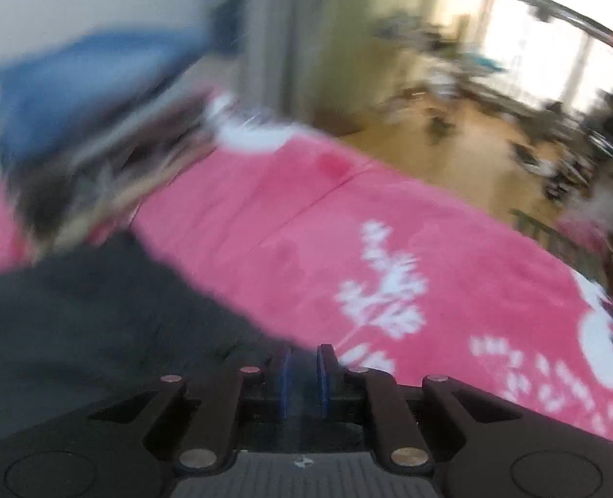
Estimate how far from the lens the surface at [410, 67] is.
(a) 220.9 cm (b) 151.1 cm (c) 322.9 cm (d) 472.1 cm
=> (a)
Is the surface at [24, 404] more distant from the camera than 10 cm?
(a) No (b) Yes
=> (b)
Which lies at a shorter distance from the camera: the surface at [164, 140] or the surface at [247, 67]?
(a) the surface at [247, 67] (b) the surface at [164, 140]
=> (b)
